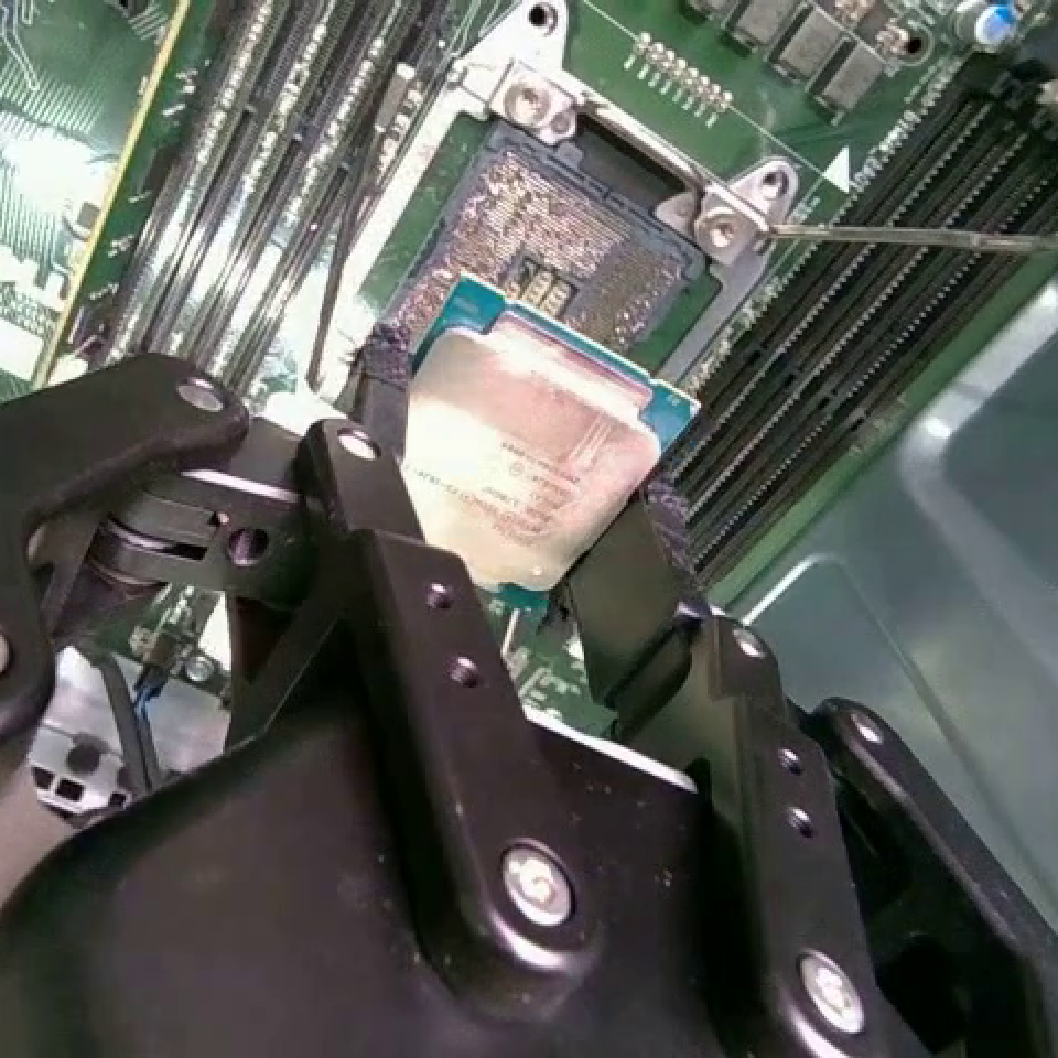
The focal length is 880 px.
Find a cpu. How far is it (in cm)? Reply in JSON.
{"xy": [536, 441], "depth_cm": 14.4}
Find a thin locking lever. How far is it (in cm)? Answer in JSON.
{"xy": [940, 239], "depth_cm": 13.3}
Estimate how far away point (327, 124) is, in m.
0.168
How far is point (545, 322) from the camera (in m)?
0.140
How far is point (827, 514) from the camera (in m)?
0.213
